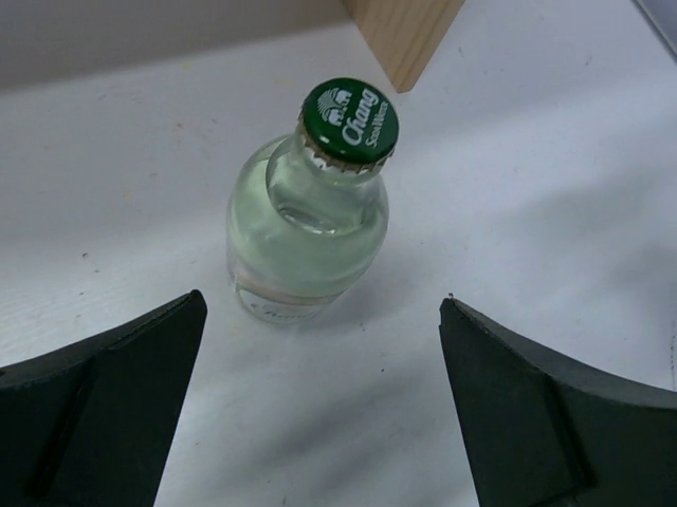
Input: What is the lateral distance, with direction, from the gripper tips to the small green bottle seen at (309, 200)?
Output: Left 0.3 cm
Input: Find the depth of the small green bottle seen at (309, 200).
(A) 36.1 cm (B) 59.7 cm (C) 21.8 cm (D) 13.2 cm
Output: D
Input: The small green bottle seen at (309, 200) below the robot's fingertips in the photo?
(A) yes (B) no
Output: B
